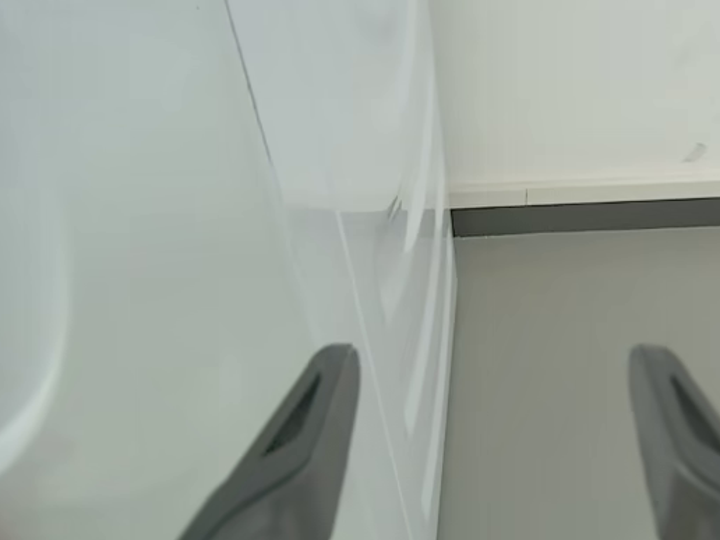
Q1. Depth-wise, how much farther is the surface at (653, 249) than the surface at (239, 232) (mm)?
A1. 597 mm

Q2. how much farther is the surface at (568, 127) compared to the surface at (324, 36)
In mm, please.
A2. 524 mm

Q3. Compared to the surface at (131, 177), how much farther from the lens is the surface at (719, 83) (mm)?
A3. 515 mm

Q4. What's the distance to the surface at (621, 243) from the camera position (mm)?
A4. 855 mm

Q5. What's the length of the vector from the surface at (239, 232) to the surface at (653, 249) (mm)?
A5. 725 mm

